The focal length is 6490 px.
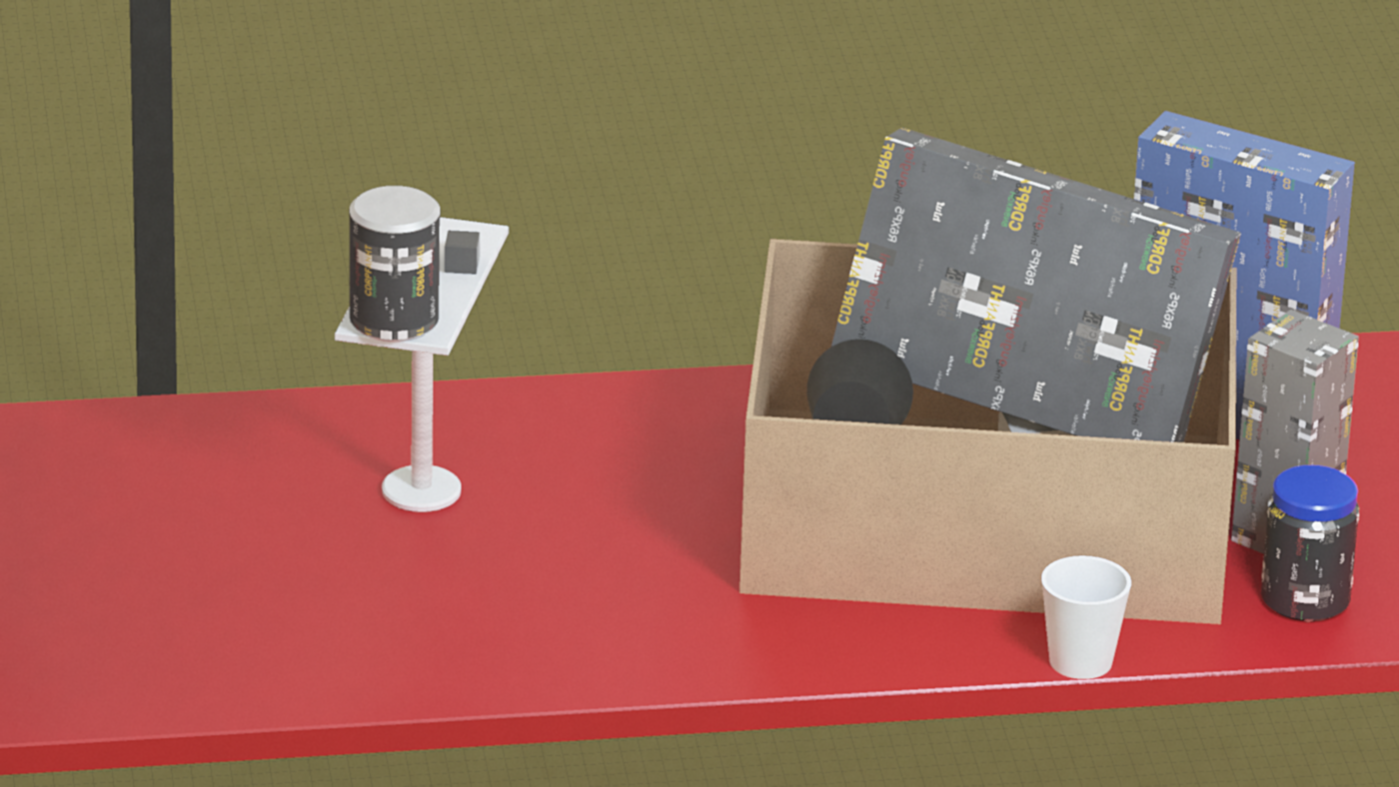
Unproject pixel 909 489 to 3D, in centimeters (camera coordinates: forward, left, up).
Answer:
(534.1, -17.3, -7.9)

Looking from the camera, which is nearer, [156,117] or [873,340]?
[873,340]

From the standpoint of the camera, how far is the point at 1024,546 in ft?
17.590

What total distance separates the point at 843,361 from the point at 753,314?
2.111 meters

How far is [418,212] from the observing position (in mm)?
5292

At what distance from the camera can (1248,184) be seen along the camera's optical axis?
5513mm

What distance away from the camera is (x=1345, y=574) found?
211.67 inches

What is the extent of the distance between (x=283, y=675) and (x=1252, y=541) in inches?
32.96

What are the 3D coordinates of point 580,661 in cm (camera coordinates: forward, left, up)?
(531.0, 9.8, -21.9)

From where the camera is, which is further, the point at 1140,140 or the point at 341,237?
the point at 341,237

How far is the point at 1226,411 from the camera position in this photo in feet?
17.786

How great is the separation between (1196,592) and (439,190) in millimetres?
2559

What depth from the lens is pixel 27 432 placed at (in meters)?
5.593

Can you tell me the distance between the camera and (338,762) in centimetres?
674.2

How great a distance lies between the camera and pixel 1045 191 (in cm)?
543.4

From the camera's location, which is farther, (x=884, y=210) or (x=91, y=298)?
(x=91, y=298)

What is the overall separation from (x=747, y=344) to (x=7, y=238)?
0.897m
